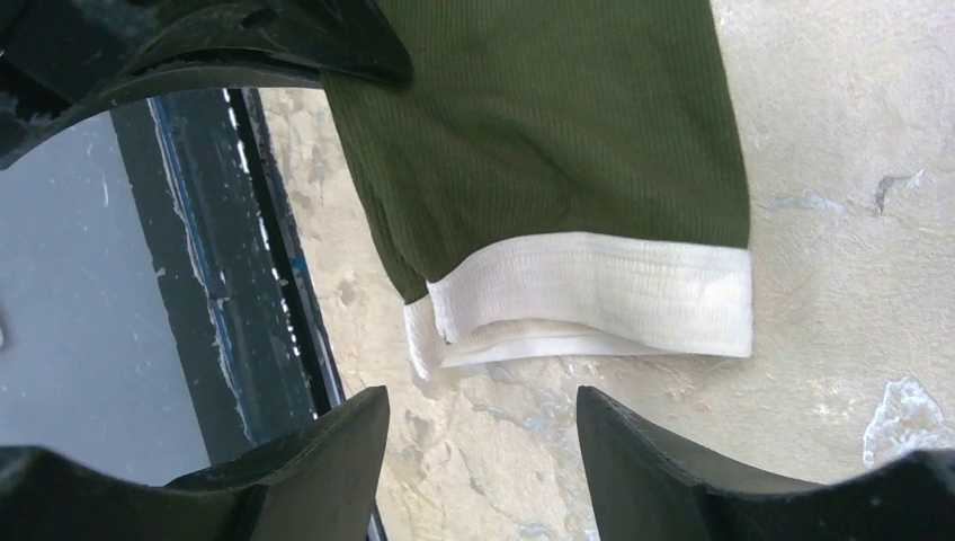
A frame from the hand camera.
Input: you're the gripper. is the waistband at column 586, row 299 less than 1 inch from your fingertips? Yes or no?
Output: No
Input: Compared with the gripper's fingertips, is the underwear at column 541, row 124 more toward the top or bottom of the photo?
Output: Top
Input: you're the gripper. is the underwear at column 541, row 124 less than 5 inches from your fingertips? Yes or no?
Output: Yes
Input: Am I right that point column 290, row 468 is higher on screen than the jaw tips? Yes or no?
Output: No
